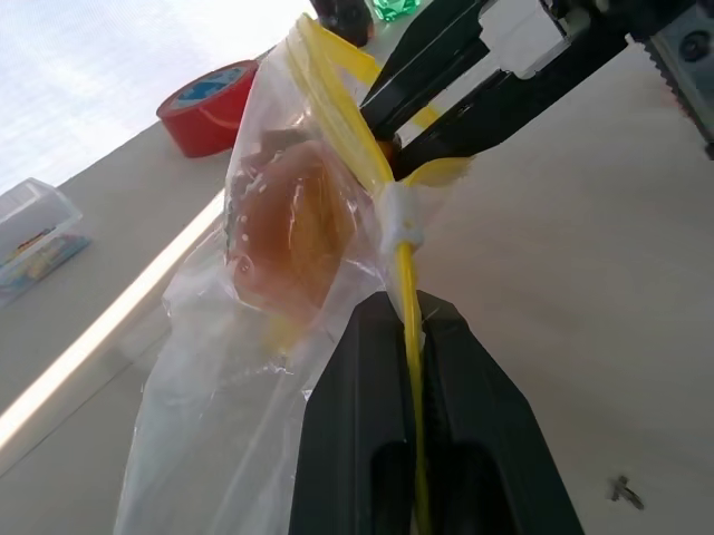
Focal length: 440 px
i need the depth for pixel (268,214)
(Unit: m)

Roughly 0.140 meters from the viewpoint.

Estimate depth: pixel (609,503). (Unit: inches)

That's 4.8 inches.

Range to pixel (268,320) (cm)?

I'd estimate 16.2 centimeters.

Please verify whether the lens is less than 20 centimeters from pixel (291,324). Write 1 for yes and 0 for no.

1

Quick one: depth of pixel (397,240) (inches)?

Maybe 3.1 inches.

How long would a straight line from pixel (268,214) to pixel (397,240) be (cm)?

~7.3 centimeters

